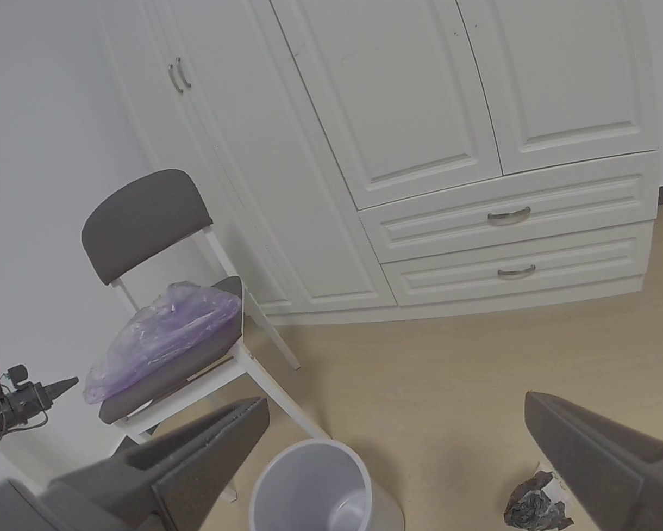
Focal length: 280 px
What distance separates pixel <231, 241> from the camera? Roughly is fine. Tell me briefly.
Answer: Along the camera's viewing axis, pixel <231, 241> is 110cm out.
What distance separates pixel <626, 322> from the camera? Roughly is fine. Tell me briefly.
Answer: Along the camera's viewing axis, pixel <626, 322> is 50cm out.
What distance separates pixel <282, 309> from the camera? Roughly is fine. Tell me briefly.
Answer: Along the camera's viewing axis, pixel <282, 309> is 122cm out.
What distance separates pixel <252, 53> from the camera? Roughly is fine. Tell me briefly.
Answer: Along the camera's viewing axis, pixel <252, 53> is 64cm out.
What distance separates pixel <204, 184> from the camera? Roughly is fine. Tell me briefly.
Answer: Along the camera's viewing axis, pixel <204, 184> is 99cm out.
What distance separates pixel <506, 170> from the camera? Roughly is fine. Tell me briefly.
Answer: Along the camera's viewing axis, pixel <506, 170> is 55cm out.
